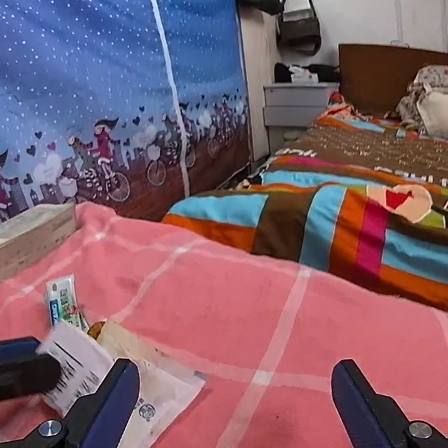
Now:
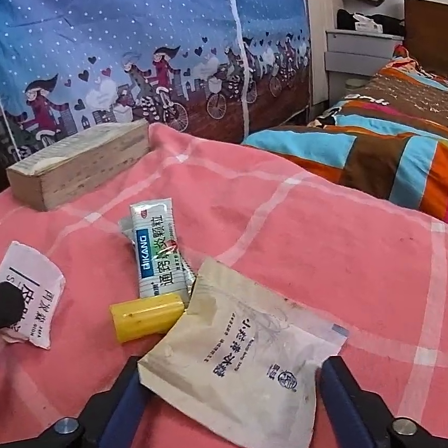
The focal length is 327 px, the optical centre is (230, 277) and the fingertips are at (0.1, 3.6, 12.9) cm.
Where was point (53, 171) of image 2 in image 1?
out of view
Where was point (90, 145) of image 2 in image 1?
[27, 227]
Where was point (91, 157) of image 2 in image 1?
[28, 238]
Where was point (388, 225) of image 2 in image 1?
[251, 277]
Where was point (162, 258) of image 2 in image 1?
[67, 320]
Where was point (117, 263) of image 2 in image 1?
[42, 325]
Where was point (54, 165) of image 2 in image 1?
out of view
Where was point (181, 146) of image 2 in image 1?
[101, 225]
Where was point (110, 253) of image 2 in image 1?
[37, 317]
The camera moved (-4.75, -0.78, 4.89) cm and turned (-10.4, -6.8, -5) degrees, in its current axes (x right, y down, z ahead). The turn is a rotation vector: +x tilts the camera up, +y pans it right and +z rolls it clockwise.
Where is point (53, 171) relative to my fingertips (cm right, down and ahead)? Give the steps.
Match in image 1: out of view, so can't triangulate
Depth ≈ 21.9 cm
Right of the camera ≈ -13.9 cm
Down from the camera ≈ -8.4 cm
From the fingertips = (right, down, depth) - fingertips = (-13.9, -8.4, 21.9) - (0.1, 3.6, 12.9) = (-14.0, -12.0, 9.0) cm
Would closing now pinch that exact spot? no
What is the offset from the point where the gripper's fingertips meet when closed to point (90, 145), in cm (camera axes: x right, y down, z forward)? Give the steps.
Match in image 1: (27, 227)
Lens distortion: too large to triangulate
Depth ≈ 24.8 cm
Right of the camera ≈ -12.2 cm
Down from the camera ≈ -11.5 cm
From the fingertips = (right, down, depth) - fingertips = (-12.2, -11.5, 24.8) - (0.1, 3.6, 12.9) = (-12.3, -15.1, 11.9) cm
Would closing now pinch that exact spot? no
